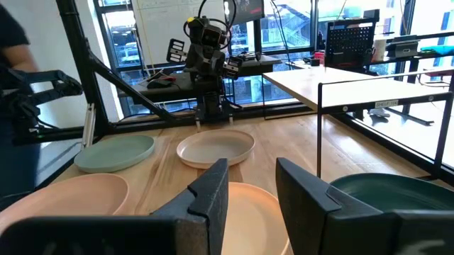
By my estimate, the pale peach plate at (92, 194) is 431mm from the camera.
The lateral correction needed for the pale peach plate at (92, 194) is to the left.
In tool coordinates, the vertical delta from the gripper's pointing axis to the pale peach plate at (92, 194) is 213mm down.
